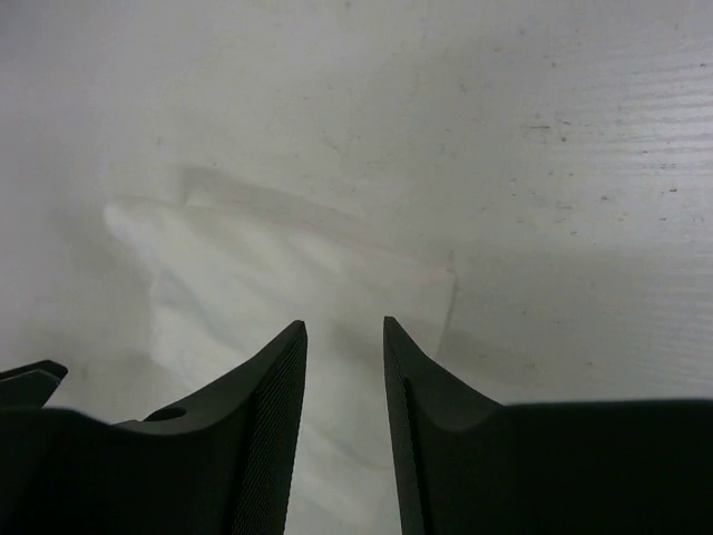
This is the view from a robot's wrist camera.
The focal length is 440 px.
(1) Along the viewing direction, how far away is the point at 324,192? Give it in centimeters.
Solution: 20.4 centimeters or so.
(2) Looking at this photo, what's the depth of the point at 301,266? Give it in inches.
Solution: That's 8.5 inches.
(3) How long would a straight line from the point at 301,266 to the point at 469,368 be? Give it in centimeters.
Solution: My estimate is 9.2 centimeters.
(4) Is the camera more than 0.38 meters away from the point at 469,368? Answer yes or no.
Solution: no
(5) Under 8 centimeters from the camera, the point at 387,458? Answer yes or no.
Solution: no
